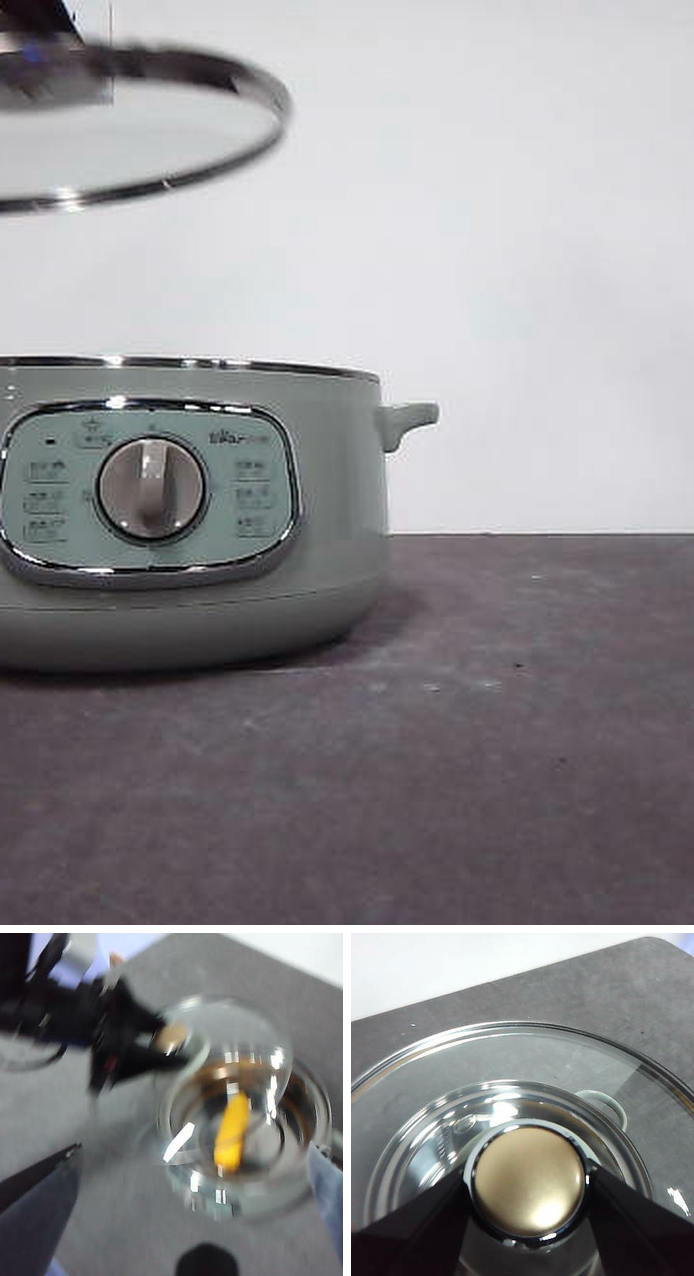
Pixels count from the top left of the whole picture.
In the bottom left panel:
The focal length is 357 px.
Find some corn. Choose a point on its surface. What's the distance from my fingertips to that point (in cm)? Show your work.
Where the fingertips would meet: at (202, 1153), depth ≈ 13.4 cm
Corn: at (232, 1131), depth ≈ 53.3 cm
Forward = object depth − fingertip depth = 53.3 − 13.4 = 39.9 cm
Right of the fingertips ≈ 4.4 cm
Down from the fingertips ≈ 4.5 cm
Distance = √(forward² + right² + down²) = √(39.9² + 4.4² + 4.5²) = 40.4 cm
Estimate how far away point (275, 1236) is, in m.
0.519
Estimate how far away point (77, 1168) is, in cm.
12.2
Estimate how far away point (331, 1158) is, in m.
0.121
